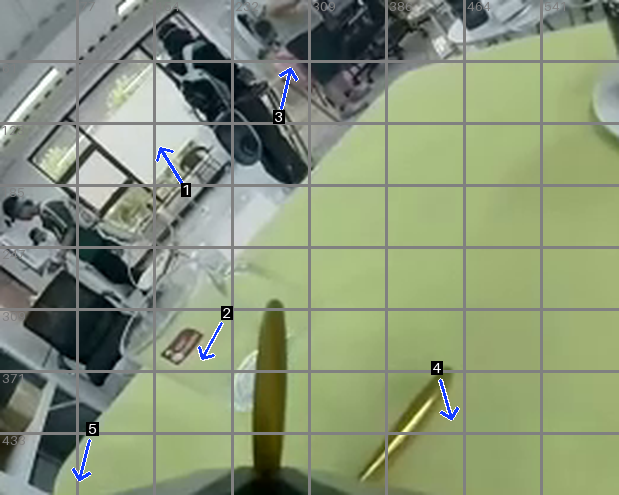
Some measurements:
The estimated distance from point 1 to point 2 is 440.2 centimeters.
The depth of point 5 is 31.1 centimeters.
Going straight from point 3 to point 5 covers 302.7 centimeters.
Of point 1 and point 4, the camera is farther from point 1.
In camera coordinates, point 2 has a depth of 19.5 centimeters.
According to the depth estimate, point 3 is 280.2 centimeters from the camera.
